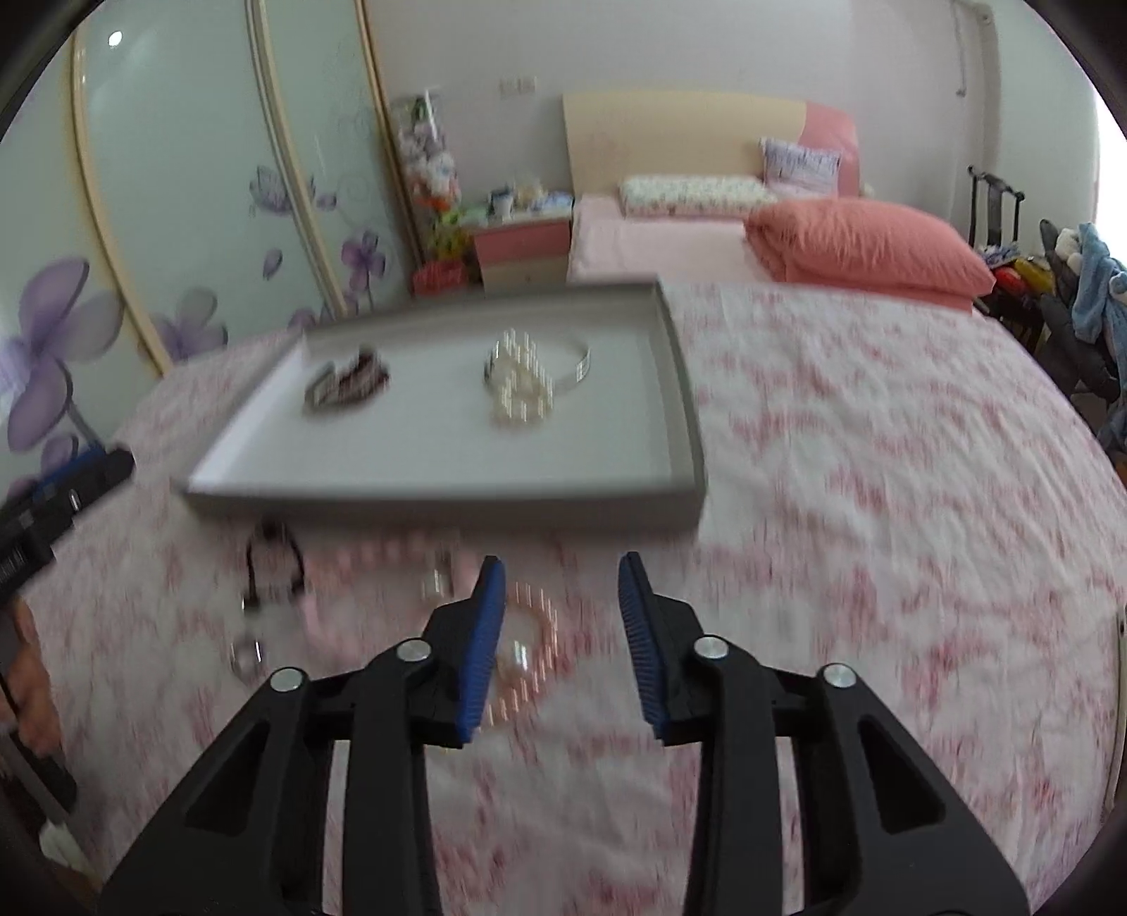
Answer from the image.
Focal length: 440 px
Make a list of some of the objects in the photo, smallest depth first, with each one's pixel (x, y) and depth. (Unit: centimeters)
- pearl bracelet: [522, 670], 14.9 cm
- silver ring: [247, 653], 15.6 cm
- white rectangular tray: [621, 449], 22.4 cm
- silver bangle: [522, 389], 25.6 cm
- pink folded quilt: [883, 248], 77.1 cm
- pink bed: [607, 244], 132.6 cm
- white pillow: [734, 196], 140.1 cm
- white pillow: [792, 170], 146.3 cm
- pink nightstand: [525, 249], 177.4 cm

